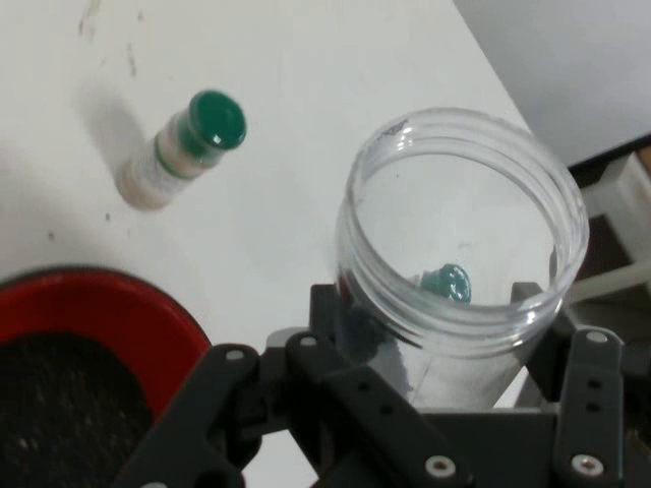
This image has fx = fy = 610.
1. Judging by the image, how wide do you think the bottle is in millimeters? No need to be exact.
35
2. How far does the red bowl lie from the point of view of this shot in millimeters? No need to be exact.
342
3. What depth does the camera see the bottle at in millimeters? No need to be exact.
355
